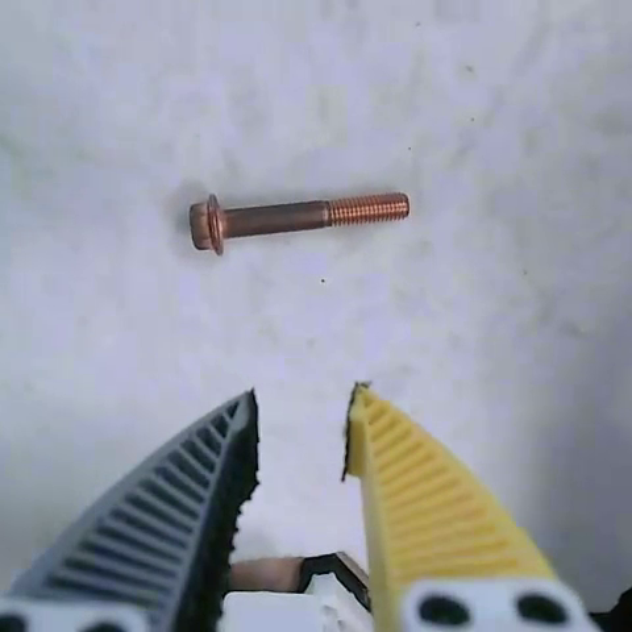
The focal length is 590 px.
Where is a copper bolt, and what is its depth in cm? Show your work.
Position in the image: (295, 217)
Opposite edges: (190, 225), (374, 222)
Apparent size = √((374 - 190)² + (225 - 222)²) = 184 px
Real size ≈ 6.8 cm
Distance from the camera = focal length × real size / apparent size = 590 × 6.8 / 184 = 21.8 cm
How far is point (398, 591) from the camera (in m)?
0.081
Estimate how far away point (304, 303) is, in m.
0.236
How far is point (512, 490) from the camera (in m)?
0.256
